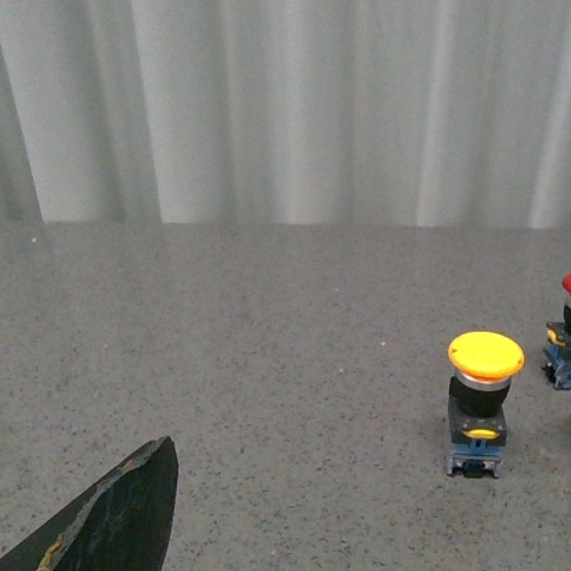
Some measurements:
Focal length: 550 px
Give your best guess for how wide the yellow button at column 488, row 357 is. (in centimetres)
3.7 cm.
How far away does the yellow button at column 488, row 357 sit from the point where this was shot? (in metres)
0.277 m.
